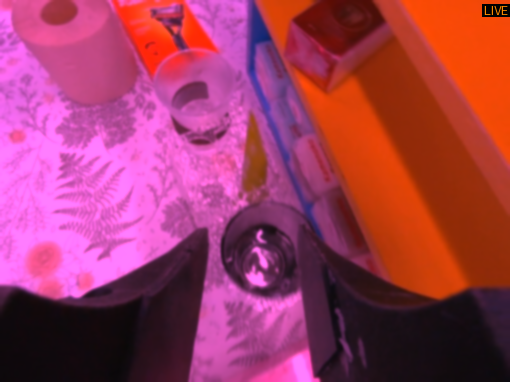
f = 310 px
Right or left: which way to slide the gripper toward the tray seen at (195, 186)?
Left.

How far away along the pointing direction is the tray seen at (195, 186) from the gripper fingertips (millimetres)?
~181 millimeters.

